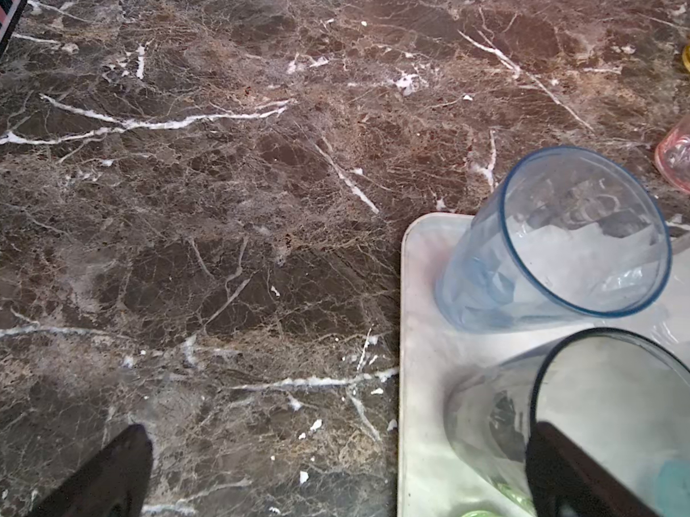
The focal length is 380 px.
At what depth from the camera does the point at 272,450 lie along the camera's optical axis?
0.28m

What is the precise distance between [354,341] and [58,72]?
36.4 centimetres

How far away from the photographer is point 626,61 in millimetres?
417

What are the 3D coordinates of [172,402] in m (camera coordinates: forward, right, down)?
(0.279, -0.123, 0.094)

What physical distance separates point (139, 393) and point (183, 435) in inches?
1.68

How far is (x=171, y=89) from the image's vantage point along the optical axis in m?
0.35

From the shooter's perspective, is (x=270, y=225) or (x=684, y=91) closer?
(x=270, y=225)

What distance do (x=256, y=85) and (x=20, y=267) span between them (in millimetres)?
245

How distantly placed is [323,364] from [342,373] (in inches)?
0.60

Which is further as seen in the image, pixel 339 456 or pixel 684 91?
pixel 684 91

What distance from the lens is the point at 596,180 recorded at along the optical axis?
202 millimetres

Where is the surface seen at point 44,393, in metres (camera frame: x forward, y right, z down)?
(0.272, -0.211, 0.088)

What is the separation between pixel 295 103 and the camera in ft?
1.19

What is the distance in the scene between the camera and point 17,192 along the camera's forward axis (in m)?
0.31

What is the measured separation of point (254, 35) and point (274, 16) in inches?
1.31

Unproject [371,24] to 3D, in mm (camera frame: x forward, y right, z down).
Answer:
(401, 28, -239)

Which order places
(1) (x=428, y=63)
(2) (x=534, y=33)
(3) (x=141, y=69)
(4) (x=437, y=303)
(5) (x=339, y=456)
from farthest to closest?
(2) (x=534, y=33)
(1) (x=428, y=63)
(3) (x=141, y=69)
(4) (x=437, y=303)
(5) (x=339, y=456)

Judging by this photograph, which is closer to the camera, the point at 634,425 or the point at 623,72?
the point at 634,425

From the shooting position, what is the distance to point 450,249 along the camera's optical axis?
1.072ft

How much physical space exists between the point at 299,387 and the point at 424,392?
0.09 meters

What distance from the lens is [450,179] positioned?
13.91 inches

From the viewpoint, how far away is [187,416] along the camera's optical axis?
10.91 inches

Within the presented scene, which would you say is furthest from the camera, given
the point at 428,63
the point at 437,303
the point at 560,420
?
the point at 428,63
